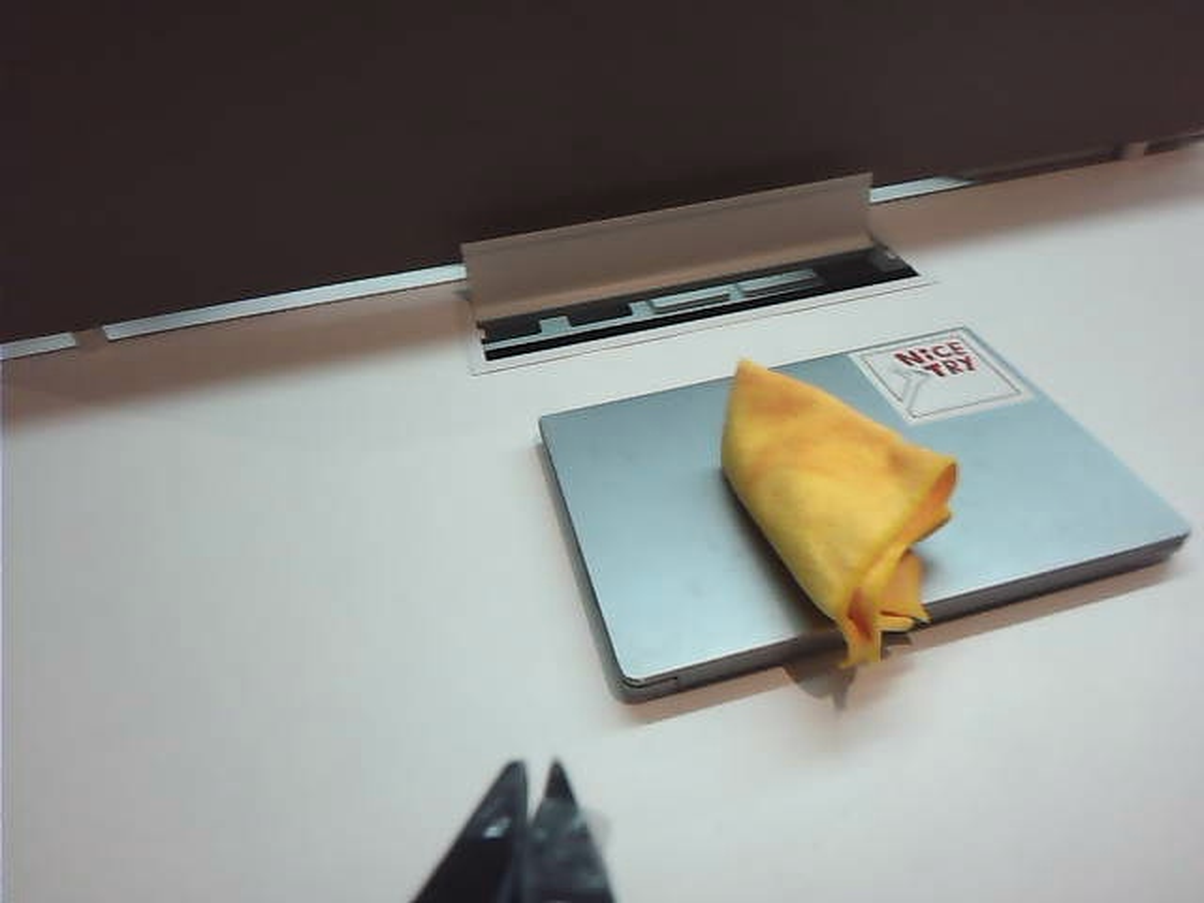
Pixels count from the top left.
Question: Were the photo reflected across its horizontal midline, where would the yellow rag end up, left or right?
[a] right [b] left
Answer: a

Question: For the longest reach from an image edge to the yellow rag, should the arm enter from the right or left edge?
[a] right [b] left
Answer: b

